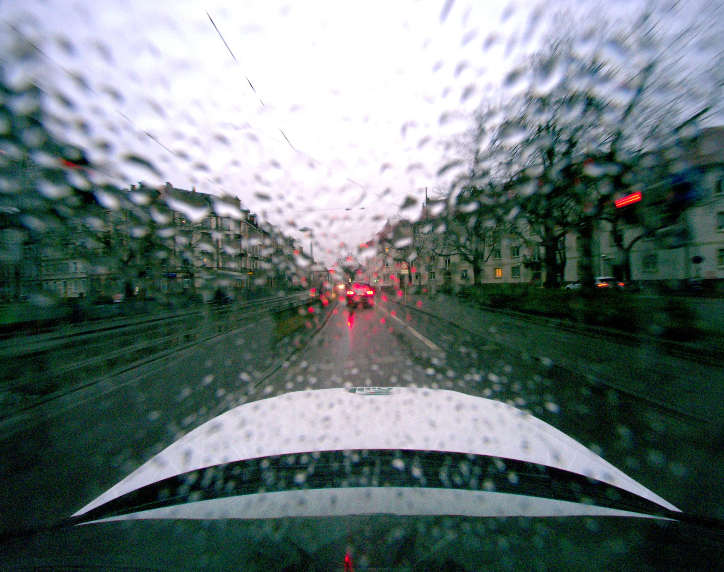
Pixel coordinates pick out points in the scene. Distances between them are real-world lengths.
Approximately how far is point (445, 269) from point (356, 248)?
3263cm

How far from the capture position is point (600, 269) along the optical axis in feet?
103

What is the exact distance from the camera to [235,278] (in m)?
23.6

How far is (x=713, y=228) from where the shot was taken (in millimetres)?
22698

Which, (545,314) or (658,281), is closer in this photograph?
(545,314)

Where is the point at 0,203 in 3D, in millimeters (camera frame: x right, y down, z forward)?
(-21705, -4740, 16040)

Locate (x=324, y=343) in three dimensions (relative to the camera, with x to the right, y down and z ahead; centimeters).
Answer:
(-114, 156, 726)

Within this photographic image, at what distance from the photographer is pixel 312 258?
12.4m

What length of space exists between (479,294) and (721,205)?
83.3 ft

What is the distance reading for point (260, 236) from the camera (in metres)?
67.0

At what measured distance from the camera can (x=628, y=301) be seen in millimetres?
9114

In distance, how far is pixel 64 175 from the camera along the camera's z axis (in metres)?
2.16

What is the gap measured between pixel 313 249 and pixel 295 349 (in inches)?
273

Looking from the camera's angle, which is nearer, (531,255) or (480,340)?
(480,340)

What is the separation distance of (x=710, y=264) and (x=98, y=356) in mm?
37259

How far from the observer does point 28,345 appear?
1.90 m

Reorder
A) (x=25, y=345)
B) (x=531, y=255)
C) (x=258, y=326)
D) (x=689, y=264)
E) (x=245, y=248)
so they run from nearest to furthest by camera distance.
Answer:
(x=25, y=345), (x=258, y=326), (x=689, y=264), (x=531, y=255), (x=245, y=248)

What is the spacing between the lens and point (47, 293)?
7.29 feet

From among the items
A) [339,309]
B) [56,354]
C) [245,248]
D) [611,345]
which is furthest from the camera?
[245,248]

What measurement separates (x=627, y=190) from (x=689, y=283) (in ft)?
80.5

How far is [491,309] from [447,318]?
2.82 m

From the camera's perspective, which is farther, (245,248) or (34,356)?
(245,248)

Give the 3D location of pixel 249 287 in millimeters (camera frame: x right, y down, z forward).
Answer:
(-25420, 629, 58690)
